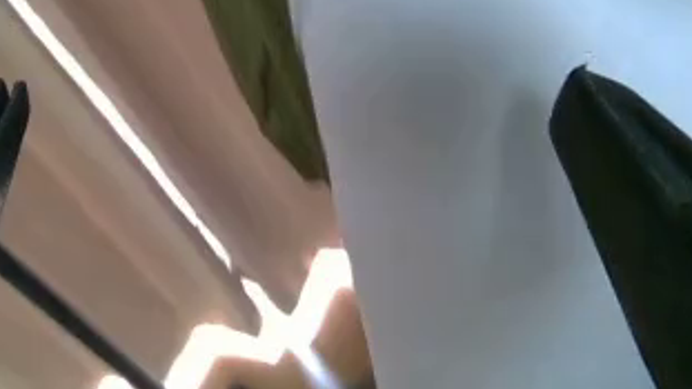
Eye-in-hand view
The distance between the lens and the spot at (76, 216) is one hundred centimetres.
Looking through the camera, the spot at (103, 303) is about one hundred eleven centimetres away.
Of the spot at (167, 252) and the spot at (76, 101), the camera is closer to the spot at (76, 101).
